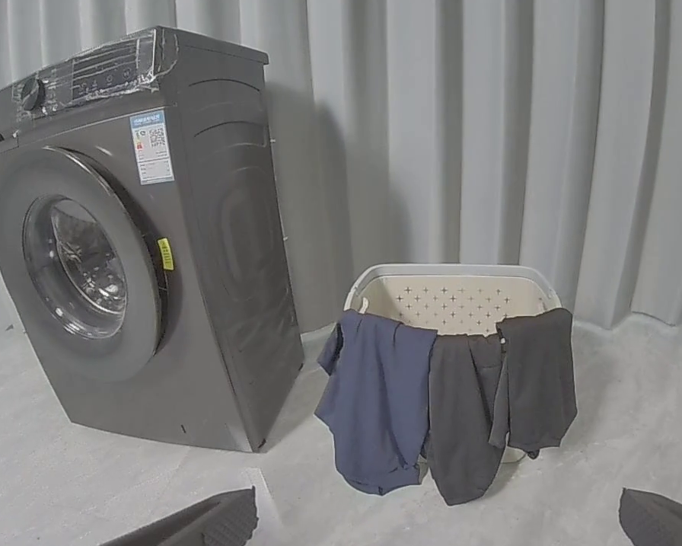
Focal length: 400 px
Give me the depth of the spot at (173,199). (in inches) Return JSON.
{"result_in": 25}
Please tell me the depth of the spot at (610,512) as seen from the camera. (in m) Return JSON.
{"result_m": 0.55}
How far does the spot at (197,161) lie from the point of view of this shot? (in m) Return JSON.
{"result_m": 0.67}
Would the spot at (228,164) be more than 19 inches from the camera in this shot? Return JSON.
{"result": true}
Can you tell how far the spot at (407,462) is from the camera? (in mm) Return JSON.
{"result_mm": 715}
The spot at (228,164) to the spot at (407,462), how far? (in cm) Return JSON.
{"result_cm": 67}
